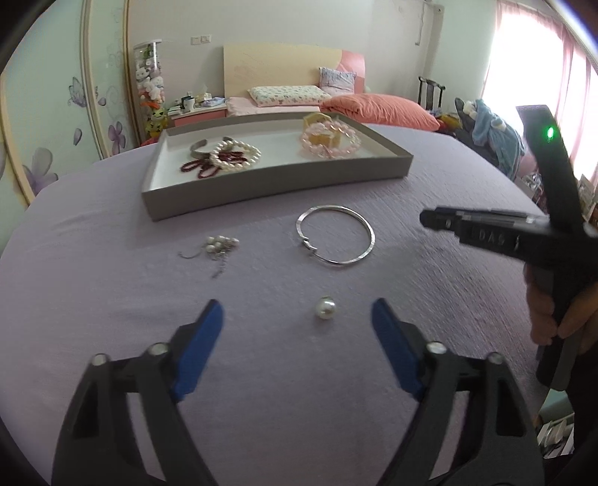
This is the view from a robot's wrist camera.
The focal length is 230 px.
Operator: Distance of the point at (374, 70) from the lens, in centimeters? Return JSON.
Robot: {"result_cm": 202.3}
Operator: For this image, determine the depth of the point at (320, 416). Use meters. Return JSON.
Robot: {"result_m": 0.100}
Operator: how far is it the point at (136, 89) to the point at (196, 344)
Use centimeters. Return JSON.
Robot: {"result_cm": 227.9}
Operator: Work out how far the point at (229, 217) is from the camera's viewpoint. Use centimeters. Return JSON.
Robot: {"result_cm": 20.5}
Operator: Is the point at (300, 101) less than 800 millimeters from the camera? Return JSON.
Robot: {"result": false}
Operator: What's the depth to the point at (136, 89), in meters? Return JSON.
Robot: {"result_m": 1.268}
